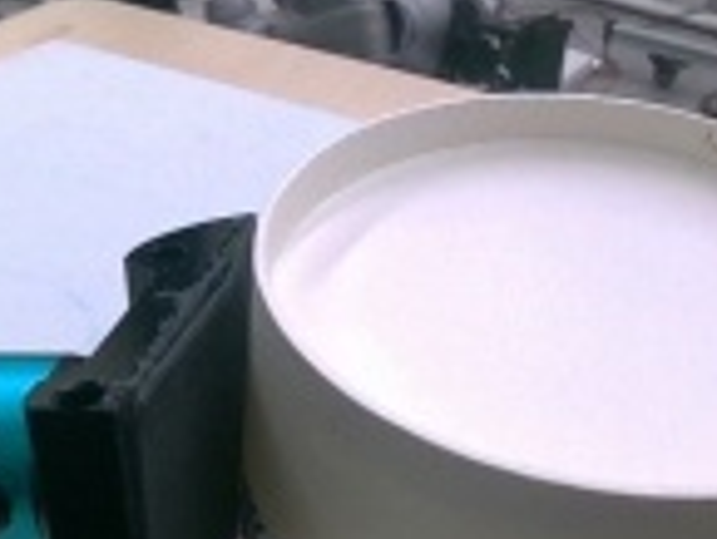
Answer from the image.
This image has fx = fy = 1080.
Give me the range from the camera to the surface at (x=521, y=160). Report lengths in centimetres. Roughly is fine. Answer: 11 cm
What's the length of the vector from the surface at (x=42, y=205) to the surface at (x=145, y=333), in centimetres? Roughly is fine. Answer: 39 cm
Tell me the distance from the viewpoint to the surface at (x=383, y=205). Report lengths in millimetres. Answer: 99 mm
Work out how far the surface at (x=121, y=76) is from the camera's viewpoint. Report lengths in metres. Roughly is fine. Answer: 0.57 m
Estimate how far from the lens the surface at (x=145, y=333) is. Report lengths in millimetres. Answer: 84 mm
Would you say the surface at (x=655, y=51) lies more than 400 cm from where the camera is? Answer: no
